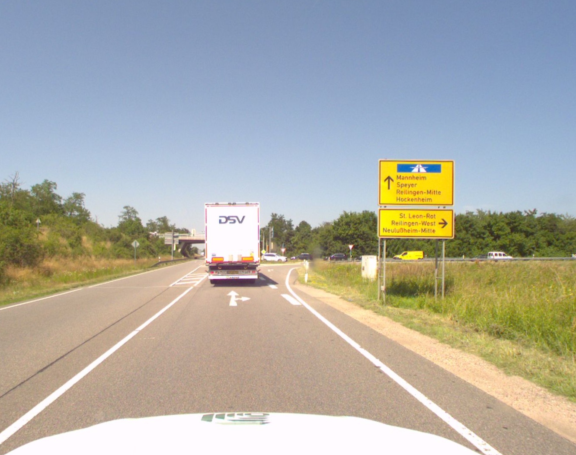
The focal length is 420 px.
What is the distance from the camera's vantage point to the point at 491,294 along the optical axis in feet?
36.2

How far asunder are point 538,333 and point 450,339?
163 centimetres

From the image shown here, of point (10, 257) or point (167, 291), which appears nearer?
point (167, 291)

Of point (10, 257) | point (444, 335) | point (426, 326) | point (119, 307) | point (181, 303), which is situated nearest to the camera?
point (444, 335)

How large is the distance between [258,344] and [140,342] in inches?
80.7

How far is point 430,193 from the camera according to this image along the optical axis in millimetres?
13609

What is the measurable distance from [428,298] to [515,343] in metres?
4.49

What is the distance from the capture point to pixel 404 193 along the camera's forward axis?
13532 mm

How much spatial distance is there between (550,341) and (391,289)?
7.44 m

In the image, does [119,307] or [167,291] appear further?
[167,291]

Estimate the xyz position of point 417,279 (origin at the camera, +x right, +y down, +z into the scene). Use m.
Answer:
(4.58, 1.92, 15.96)

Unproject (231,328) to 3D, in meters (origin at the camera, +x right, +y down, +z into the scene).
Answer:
(-1.21, 2.07, 8.53)

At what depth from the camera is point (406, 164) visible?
13.6 meters

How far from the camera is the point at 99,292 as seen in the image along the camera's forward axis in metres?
17.0

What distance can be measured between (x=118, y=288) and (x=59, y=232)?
26.5 meters

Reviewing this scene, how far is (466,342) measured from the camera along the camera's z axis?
760 centimetres

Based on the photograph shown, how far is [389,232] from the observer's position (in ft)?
44.0

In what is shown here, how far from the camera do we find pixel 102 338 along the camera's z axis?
7259 millimetres

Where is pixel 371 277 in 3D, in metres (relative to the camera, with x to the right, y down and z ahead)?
(3.64, 2.31, 19.76)

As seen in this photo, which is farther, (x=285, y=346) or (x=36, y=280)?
(x=36, y=280)

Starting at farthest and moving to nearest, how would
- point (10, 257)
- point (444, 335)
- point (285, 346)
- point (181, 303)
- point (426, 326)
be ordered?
point (10, 257)
point (181, 303)
point (426, 326)
point (444, 335)
point (285, 346)

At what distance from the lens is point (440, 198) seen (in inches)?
537

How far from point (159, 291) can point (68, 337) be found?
9.98 meters
